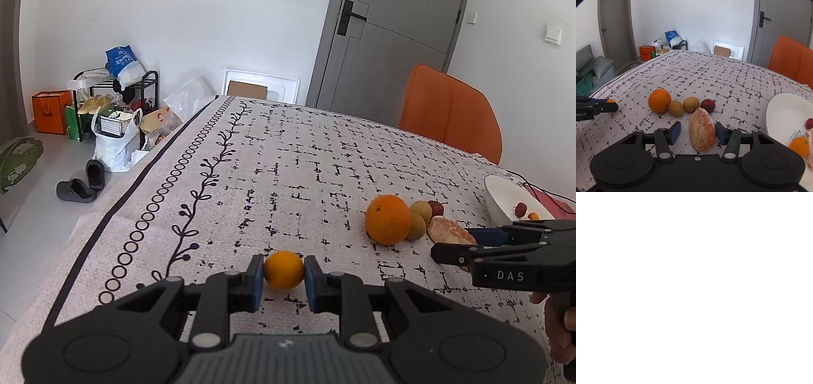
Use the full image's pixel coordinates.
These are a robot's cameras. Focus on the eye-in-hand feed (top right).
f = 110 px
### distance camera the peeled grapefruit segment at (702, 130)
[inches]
4.9 inches

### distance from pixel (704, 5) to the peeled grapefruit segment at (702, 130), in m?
1.771 meters

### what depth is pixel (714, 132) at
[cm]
12.4 centimeters

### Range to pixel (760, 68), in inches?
13.6 inches

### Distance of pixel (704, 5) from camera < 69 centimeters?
nope

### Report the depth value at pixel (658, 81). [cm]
26.0 centimeters

